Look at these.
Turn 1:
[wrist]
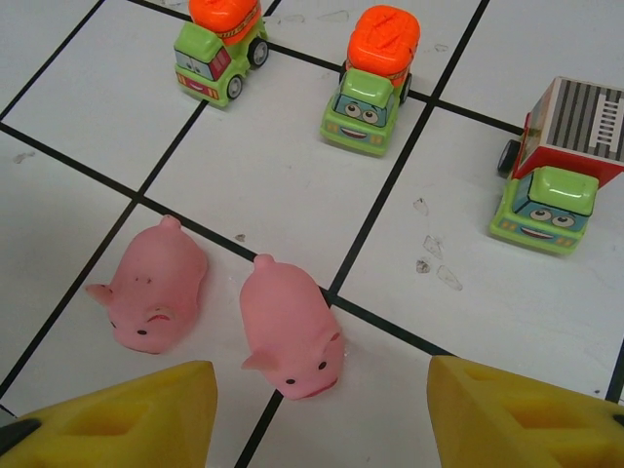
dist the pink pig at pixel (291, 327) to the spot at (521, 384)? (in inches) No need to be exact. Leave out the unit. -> 3
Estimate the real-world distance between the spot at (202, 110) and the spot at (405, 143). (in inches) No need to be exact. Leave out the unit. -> 4
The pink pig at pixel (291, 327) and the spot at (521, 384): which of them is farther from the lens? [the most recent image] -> pink pig at pixel (291, 327)
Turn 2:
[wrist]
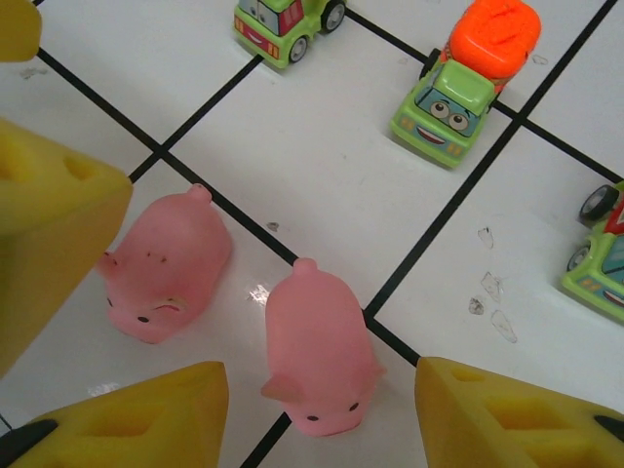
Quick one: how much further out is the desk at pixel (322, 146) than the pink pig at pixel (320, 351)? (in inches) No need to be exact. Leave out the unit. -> 2
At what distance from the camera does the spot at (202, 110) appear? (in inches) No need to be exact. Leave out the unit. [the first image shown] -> 7
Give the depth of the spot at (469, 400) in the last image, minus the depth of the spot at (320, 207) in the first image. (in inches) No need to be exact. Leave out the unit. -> -4
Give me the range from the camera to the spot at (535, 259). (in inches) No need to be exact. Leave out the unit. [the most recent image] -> 5
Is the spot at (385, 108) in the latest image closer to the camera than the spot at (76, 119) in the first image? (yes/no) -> yes
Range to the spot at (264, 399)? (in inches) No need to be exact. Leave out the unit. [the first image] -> 6
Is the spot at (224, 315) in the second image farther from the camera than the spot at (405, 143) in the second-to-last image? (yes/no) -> no
